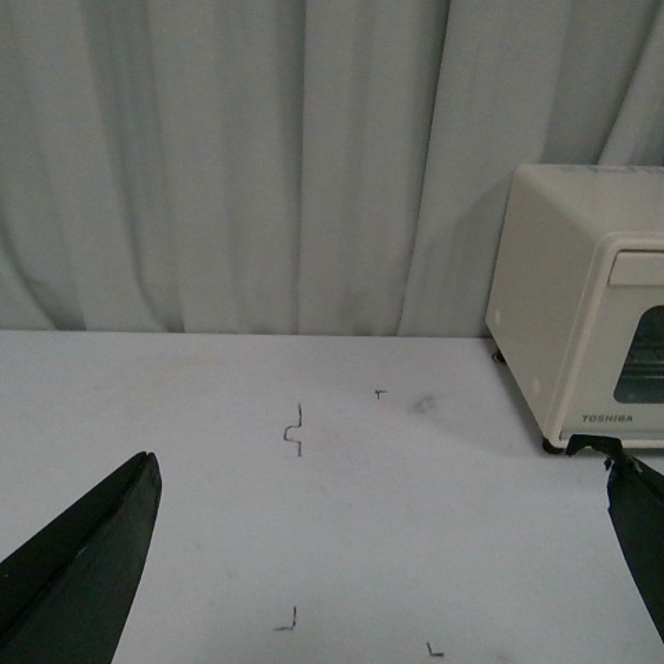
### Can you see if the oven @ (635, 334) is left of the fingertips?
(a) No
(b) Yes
(a)

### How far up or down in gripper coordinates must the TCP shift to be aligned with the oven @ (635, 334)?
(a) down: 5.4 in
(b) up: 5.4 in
(a)

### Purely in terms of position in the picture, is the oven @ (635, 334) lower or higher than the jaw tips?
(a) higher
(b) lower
(a)

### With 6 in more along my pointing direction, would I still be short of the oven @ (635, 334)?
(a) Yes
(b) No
(a)

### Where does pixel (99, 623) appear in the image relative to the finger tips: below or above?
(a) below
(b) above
(a)

